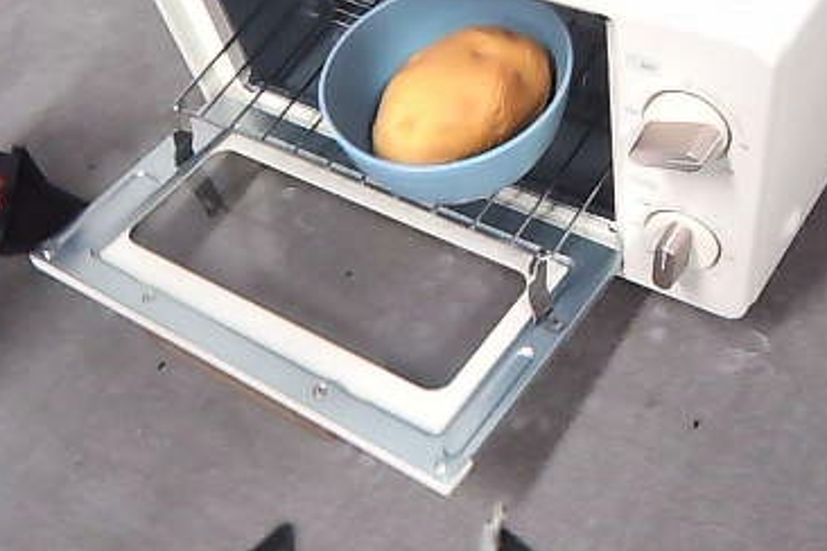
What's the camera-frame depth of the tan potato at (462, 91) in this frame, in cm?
46.3
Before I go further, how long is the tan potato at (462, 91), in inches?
3.6
